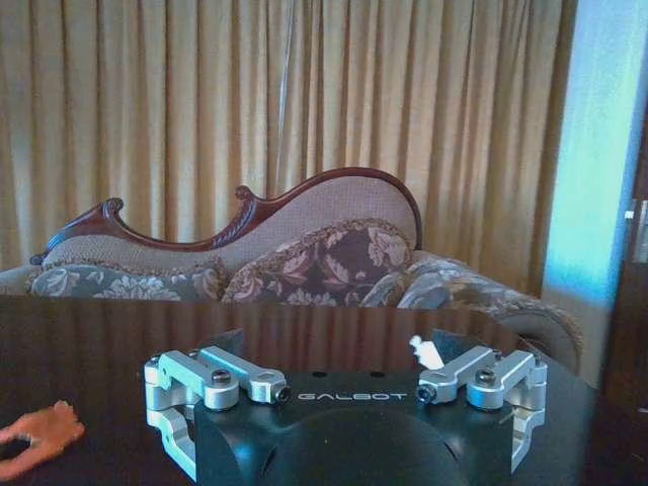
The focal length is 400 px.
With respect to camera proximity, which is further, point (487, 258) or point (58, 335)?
point (487, 258)

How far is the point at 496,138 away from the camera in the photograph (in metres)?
2.33

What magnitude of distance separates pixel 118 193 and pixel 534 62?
2.48 metres

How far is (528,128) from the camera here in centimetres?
231.4

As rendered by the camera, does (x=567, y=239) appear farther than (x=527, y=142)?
No

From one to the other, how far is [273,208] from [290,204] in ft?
0.25

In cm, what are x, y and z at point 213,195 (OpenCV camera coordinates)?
(-60.6, -28.1, 224.8)

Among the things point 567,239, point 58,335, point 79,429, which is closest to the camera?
point 79,429

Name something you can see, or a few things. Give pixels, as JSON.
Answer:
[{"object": "white scrap", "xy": [427, 353]}]

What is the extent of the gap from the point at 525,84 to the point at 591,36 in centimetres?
53.4

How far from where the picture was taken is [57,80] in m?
2.07

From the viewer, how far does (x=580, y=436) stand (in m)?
0.31

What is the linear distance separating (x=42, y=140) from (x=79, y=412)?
2342 mm

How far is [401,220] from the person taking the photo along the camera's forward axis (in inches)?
68.14

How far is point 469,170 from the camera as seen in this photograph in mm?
2349

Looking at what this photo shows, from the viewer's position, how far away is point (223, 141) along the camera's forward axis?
7.163ft

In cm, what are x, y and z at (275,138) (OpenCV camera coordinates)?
(-24.4, -59.6, 220.2)

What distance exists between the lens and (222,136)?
2.18 m
